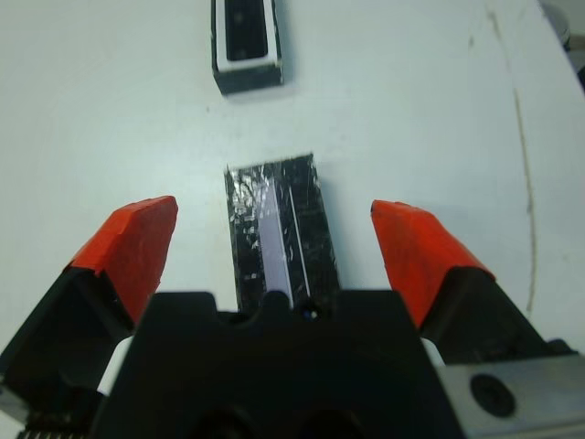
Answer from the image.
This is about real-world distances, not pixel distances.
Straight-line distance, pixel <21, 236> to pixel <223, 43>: 216 millimeters.
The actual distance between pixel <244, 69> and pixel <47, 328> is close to 198 millimeters.
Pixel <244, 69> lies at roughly 200 millimeters from the camera.
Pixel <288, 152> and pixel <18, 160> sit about 235 millimeters from each other.
